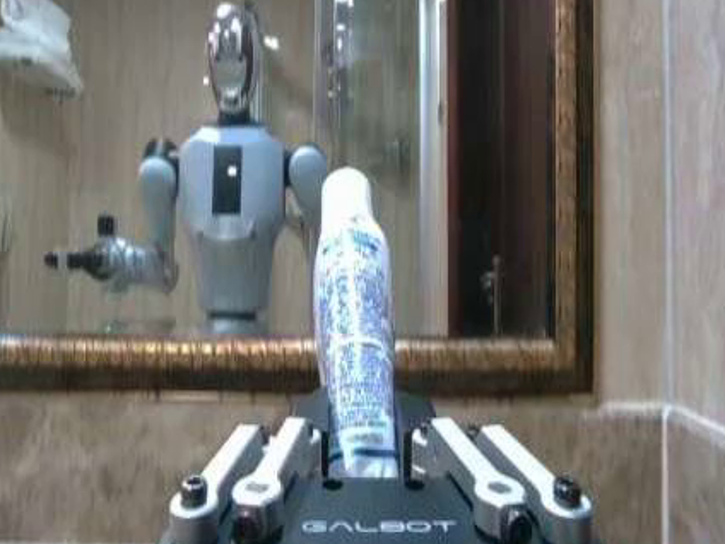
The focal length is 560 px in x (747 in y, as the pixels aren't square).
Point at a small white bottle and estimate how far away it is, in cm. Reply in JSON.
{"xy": [354, 334], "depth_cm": 22.4}
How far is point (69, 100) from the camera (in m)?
2.936
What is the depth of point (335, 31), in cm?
244.1
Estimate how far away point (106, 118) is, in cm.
291.8
